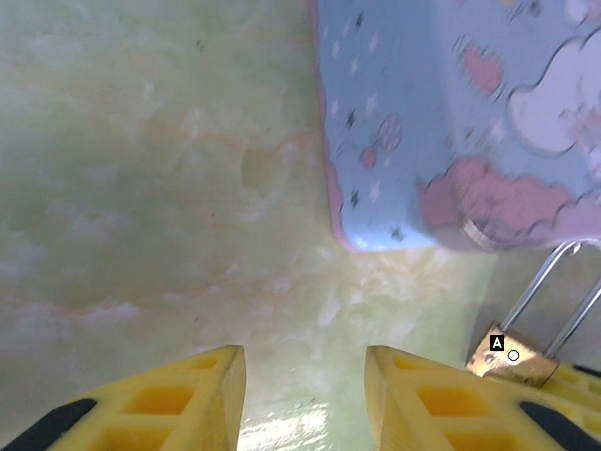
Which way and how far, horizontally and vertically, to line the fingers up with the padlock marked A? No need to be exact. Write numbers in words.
Ten centimetres to the right and six centimetres down
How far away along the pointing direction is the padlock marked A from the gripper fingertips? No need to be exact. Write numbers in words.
Five centimetres
